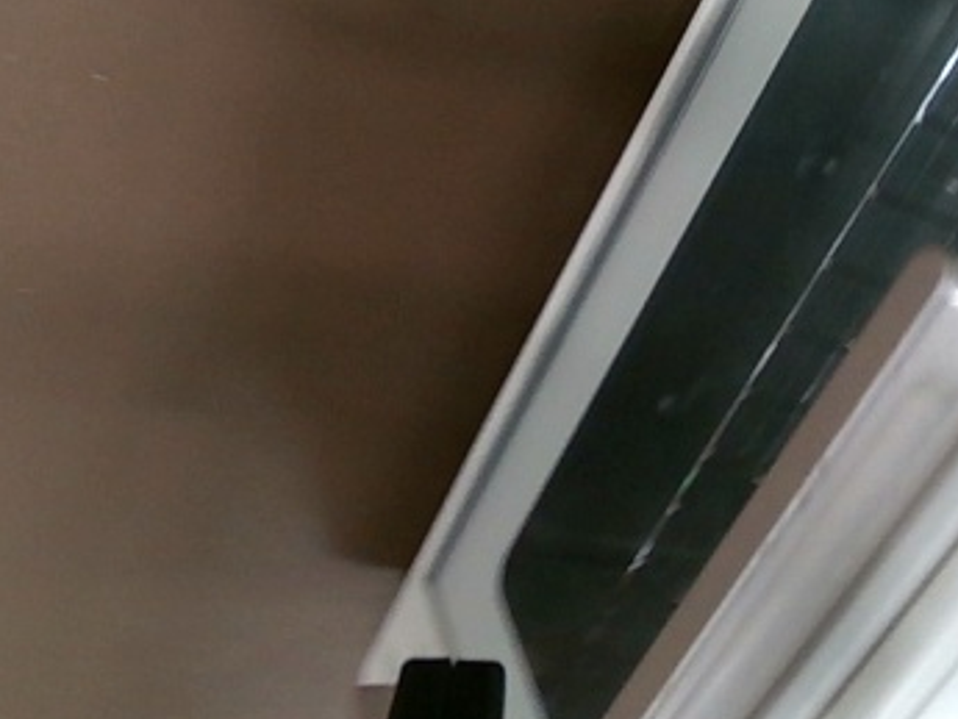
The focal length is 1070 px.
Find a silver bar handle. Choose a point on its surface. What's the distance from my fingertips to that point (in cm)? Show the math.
Where the fingertips would meet: at (467, 702), depth ≈ 15.5 cm
Silver bar handle: at (856, 473), depth ≈ 19.0 cm
Ahead = object depth - fingertip depth = 19.0 - 15.5 = 3.5 cm
Right of the fingertips ≈ 6.7 cm
Down from the fingertips ≈ -2.9 cm
Total distance = √(ahead² + right² + down²) = √(3.5² + 6.7² + (-2.9)²) = 8.1 cm
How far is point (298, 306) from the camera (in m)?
0.35
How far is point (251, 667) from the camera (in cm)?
44.4
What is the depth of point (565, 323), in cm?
34.7
